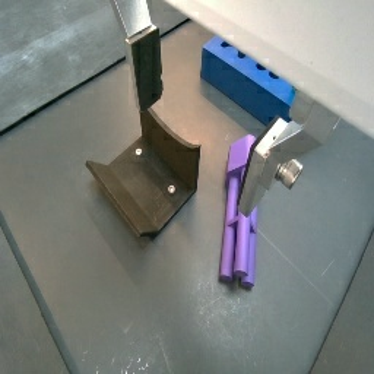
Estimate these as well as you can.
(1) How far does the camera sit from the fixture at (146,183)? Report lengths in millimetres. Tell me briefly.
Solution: Maybe 339 millimetres.
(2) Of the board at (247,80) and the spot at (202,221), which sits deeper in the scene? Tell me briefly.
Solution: The board at (247,80).
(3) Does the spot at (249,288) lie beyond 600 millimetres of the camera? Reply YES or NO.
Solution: NO.
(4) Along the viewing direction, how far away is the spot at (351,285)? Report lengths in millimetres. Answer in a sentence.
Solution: That's 276 millimetres.
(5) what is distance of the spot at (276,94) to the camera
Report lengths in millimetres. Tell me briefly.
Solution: 369 millimetres, roughly.
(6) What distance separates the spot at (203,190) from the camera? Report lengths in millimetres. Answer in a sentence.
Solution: It's roughly 344 millimetres from the lens.
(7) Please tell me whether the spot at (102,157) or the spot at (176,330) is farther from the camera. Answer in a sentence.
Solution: The spot at (102,157) is further.
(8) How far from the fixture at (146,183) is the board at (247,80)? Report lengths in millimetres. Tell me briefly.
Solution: About 219 millimetres, straight-line.
